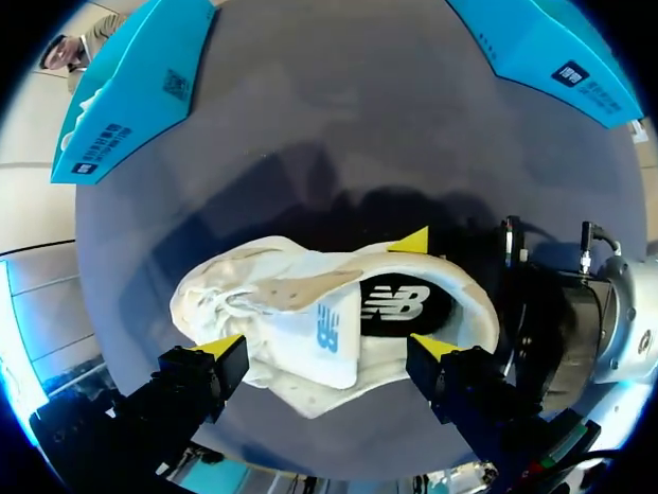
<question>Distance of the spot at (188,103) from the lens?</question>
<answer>~0.216 meters</answer>
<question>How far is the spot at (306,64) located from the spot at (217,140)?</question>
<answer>~0.138 meters</answer>
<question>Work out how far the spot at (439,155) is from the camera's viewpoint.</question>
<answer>~0.186 meters</answer>
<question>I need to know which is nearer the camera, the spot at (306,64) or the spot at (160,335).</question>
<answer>The spot at (306,64)</answer>
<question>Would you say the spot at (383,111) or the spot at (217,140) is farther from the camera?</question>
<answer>The spot at (217,140)</answer>
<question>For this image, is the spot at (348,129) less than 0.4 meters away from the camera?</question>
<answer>Yes</answer>
